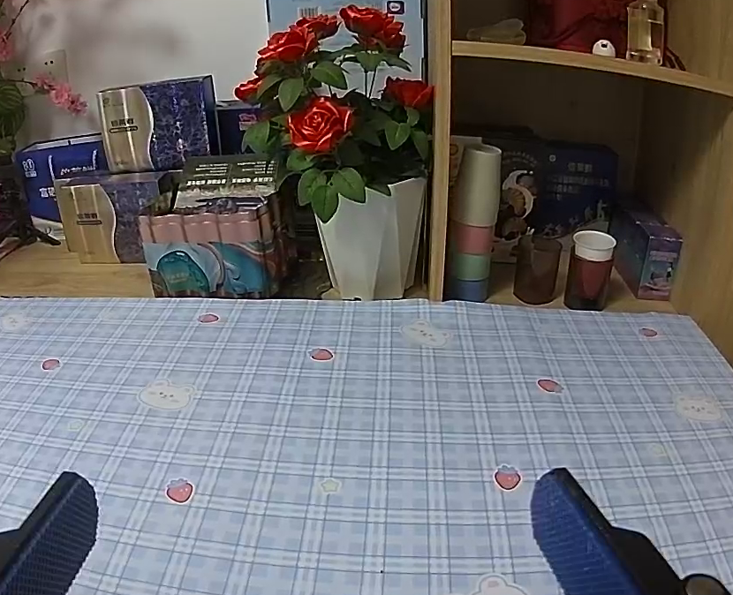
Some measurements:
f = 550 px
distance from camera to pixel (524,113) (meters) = 0.94
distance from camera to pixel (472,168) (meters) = 0.71
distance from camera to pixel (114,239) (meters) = 0.94
